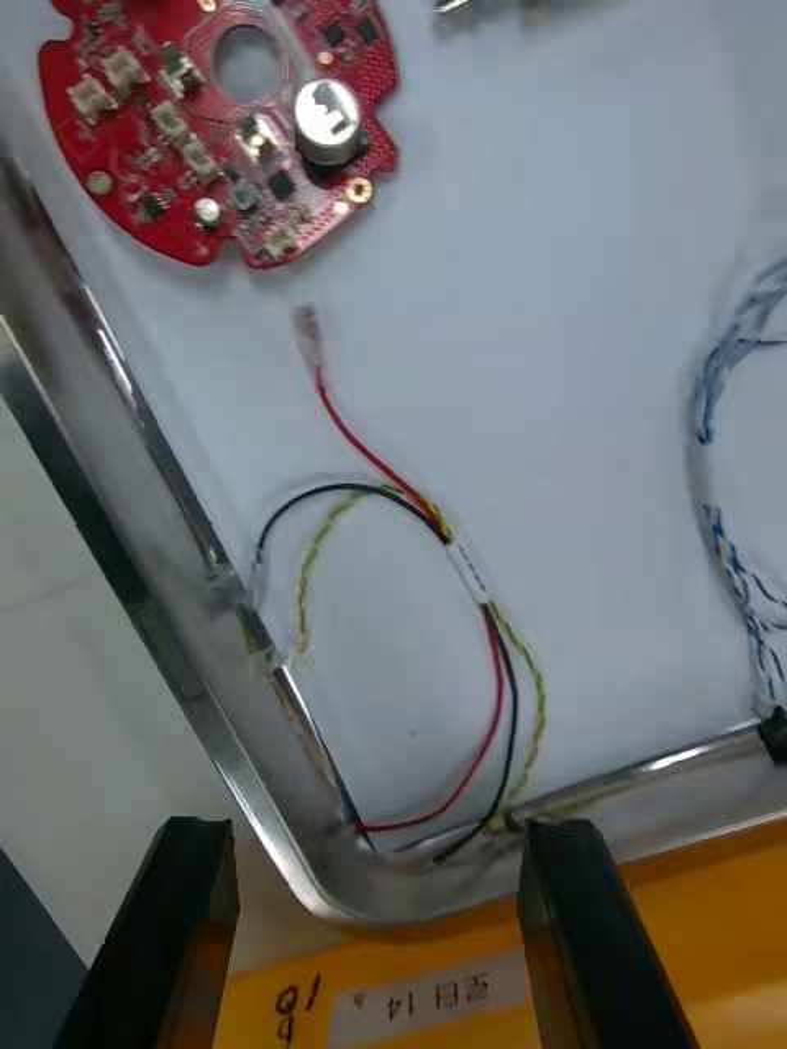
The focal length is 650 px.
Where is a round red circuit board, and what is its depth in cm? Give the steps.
Pixel: (143, 110)
Edge pixels: (56, 134), (387, 134)
Size in the image = 387 - 56 = 331 px
Physical size ≈ 8.6 cm
Depth = focal length · physical size / size in the image = 650 · 8.6 / 331 = 16.9 cm
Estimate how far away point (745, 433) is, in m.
0.20
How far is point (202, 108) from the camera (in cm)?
16.7
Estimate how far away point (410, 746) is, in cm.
23.2
